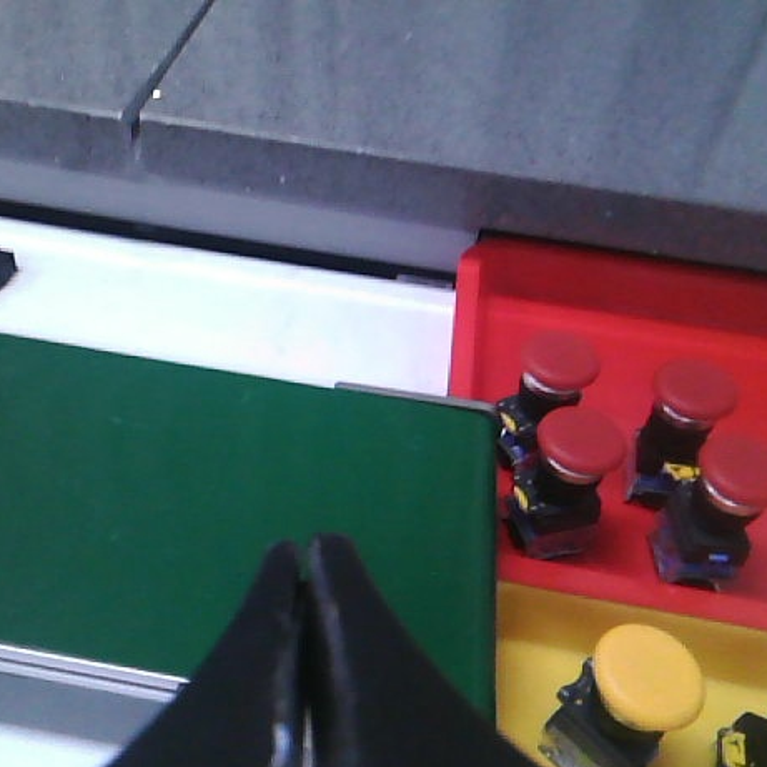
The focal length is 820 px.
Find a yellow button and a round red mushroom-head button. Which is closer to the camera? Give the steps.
Yellow button: at (649, 681), depth ~ 28.3 cm
Round red mushroom-head button: at (561, 361), depth ~ 39.3 cm
Comparison: 28.3 < 39.3
Closer to the camera: yellow button
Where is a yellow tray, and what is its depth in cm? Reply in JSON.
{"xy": [549, 631], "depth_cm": 37.0}
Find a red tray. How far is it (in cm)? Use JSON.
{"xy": [649, 311], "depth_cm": 53.1}
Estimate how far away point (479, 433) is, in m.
0.369
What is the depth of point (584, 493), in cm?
37.0
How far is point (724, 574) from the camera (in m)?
0.379
